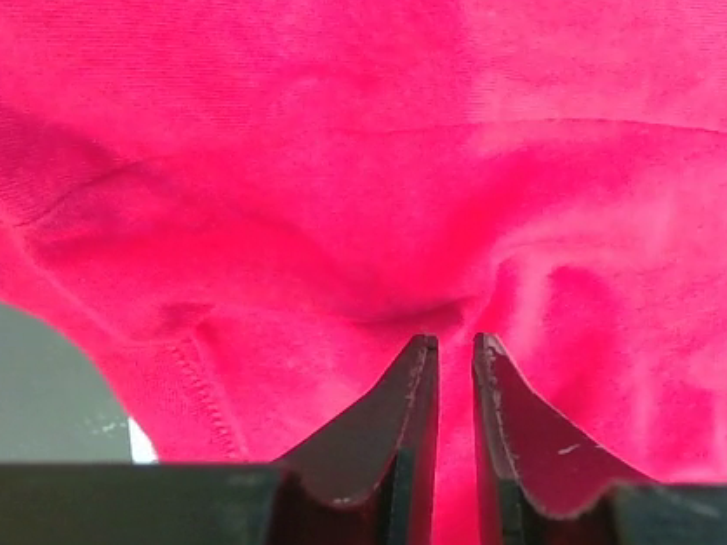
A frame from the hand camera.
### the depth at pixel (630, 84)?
5.0 inches

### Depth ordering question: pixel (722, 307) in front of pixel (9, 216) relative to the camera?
no

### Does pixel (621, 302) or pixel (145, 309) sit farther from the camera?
pixel (621, 302)

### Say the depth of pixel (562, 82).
4.9 inches

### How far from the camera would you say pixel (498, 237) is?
5.4 inches

